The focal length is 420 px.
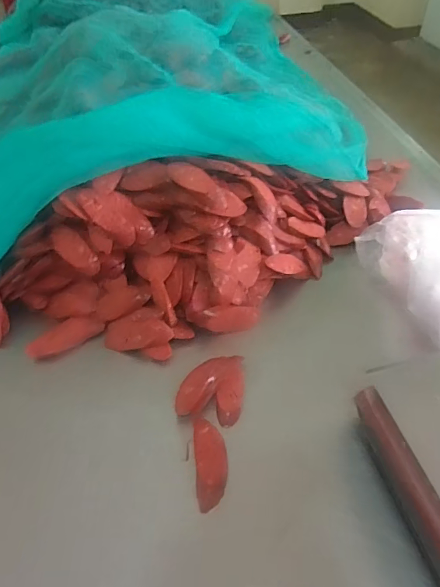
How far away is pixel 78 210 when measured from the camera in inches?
23.52

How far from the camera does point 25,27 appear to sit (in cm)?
166.9

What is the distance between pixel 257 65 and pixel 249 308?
103.6cm

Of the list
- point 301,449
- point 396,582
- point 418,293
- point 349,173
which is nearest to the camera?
point 396,582

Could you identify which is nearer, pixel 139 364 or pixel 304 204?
pixel 139 364

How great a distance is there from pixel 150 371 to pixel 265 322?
18.5cm

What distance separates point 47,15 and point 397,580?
2.023 meters

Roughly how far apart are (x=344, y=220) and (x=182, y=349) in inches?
14.22

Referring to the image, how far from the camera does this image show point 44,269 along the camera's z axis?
0.652 metres

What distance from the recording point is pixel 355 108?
1091mm

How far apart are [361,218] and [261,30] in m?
1.180

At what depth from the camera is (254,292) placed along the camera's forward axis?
65.1 cm

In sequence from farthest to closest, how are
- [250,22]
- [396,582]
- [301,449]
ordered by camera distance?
[250,22] > [301,449] > [396,582]

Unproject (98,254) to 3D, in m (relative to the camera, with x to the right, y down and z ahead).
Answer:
(-0.178, -0.057, 0.619)

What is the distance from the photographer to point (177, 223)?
2.077 ft

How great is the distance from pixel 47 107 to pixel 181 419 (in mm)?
628

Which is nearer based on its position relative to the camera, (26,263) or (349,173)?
(26,263)

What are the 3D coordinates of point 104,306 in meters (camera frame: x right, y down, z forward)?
(-0.176, 0.019, 0.642)

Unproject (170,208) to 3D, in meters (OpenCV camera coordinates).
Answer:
(-0.074, -0.126, 0.628)

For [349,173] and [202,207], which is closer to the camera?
[202,207]

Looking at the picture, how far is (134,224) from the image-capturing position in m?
0.618

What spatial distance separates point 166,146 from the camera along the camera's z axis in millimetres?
653

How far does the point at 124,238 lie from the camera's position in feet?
2.000
